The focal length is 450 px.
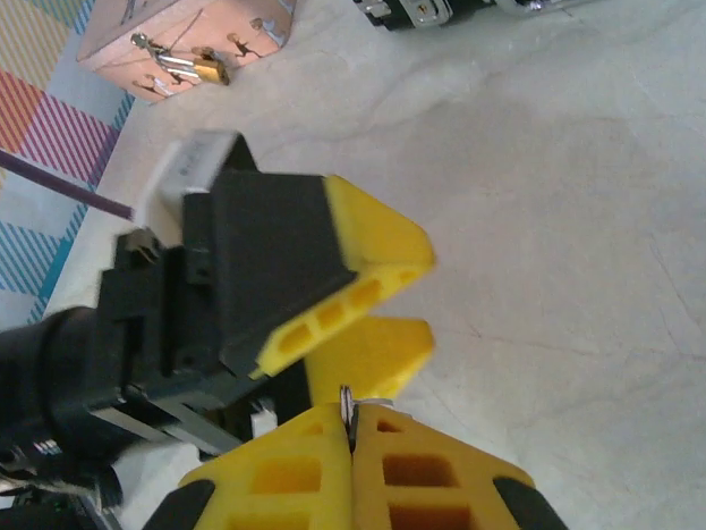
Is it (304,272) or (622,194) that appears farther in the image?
(622,194)

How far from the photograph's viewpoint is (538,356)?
21.9 centimetres

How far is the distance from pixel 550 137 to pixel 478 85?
62mm

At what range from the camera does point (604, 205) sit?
8.66 inches

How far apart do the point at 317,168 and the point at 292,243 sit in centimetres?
23.4

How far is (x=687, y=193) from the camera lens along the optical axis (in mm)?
202

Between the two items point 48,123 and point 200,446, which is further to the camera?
point 48,123

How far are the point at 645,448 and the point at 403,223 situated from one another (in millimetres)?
148

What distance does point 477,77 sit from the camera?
0.924 feet

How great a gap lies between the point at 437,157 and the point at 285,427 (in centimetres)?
23.5

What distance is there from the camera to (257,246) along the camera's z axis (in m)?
0.117

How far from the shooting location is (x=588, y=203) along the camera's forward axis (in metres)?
0.224

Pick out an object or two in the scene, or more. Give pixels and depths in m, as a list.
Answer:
- pink box (180, 18): 0.384 m
- padlock (201, 68): 0.430 m
- key (347, 407): 0.087 m

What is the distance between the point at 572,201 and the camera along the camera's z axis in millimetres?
229

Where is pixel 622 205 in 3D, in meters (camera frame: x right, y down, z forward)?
(0.130, -0.028, 0.215)

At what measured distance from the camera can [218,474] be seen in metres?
0.064

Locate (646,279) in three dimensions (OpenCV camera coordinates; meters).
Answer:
(0.133, 0.007, 0.202)

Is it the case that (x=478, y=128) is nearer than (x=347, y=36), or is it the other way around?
(x=478, y=128)
